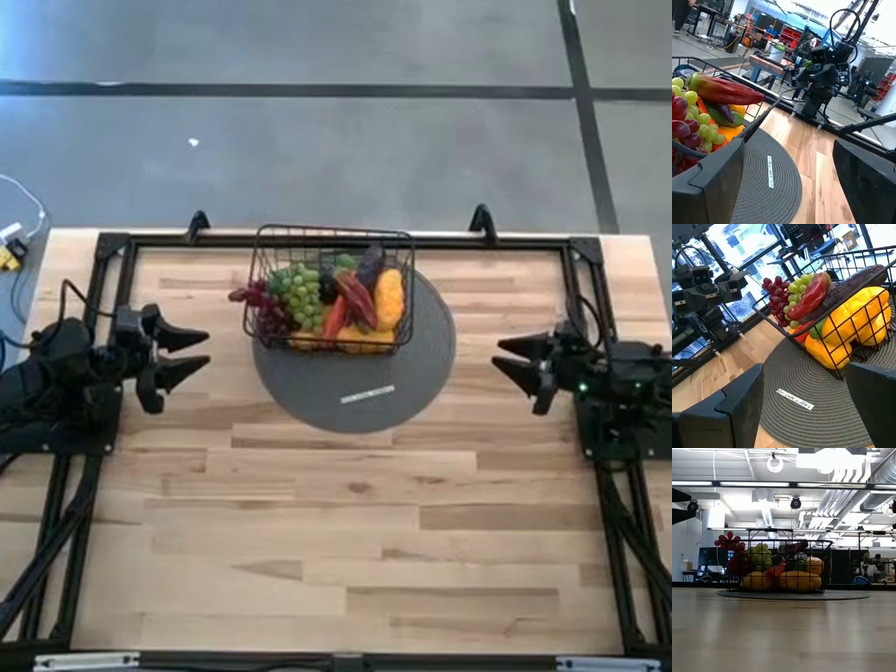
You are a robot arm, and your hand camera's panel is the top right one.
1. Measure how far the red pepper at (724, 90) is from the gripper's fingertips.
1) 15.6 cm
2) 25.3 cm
2
